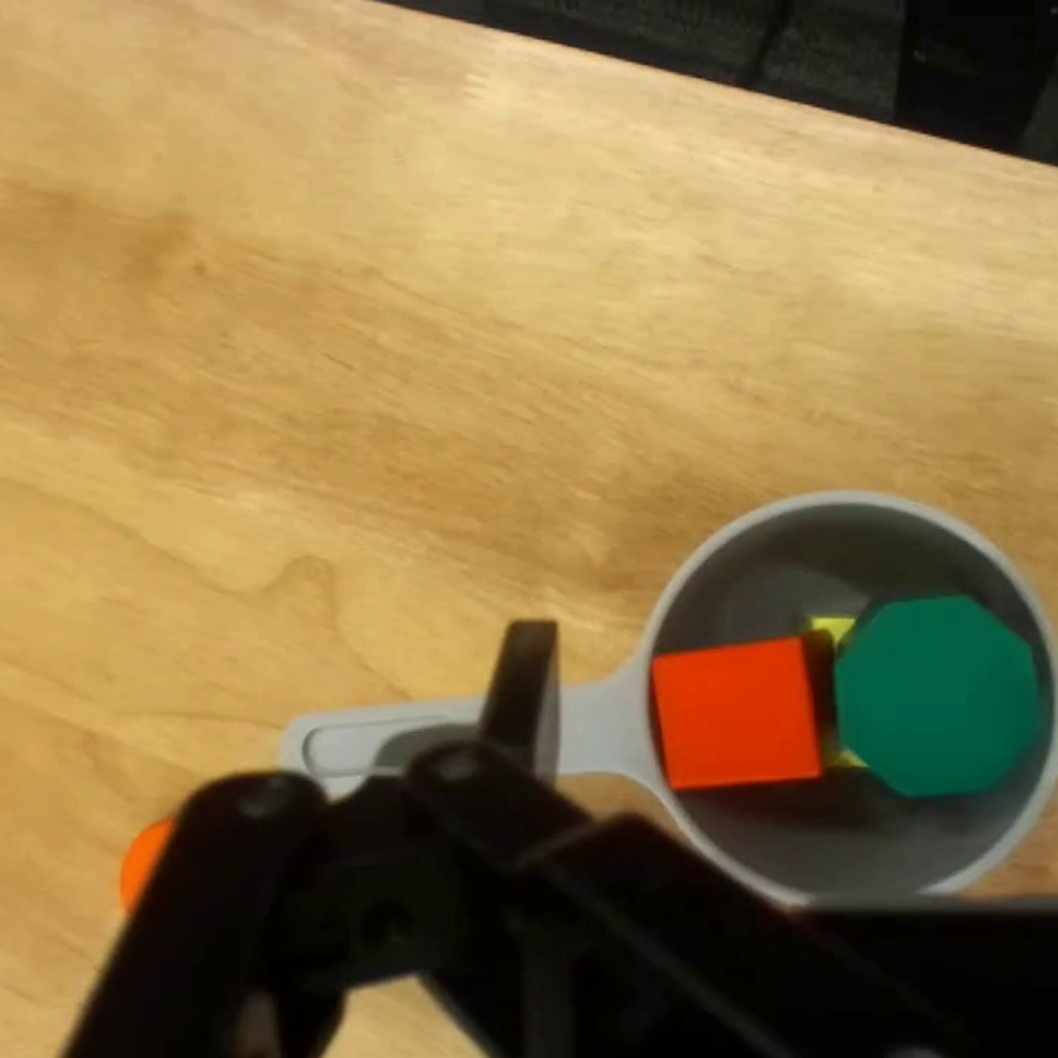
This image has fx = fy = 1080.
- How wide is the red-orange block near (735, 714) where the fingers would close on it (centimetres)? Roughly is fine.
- 3 centimetres.
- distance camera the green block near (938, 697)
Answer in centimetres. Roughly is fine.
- 21 centimetres.
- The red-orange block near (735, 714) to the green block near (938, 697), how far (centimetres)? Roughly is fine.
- 4 centimetres.
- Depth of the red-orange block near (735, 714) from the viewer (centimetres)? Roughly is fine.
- 22 centimetres.
